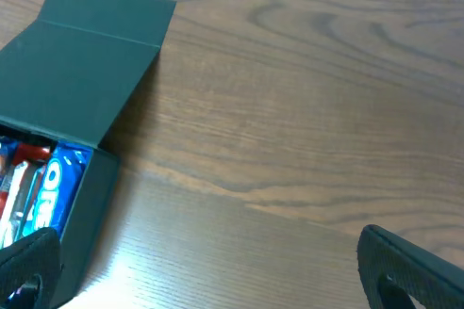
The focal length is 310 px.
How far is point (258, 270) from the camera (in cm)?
36.1
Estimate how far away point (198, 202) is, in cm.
38.4
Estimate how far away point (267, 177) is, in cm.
38.4
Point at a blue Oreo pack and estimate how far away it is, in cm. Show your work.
Location: (66, 166)
Endpoints: (40, 186), (72, 198)
Span in pixels = sqrt((72 - 40)^2 + (198 - 186)^2) = 34 px
Physical span: about 3.6 cm
Distance from the camera = focal length * physical span / span in pixels = 310 * 3.6 / 34 = 32.8 cm
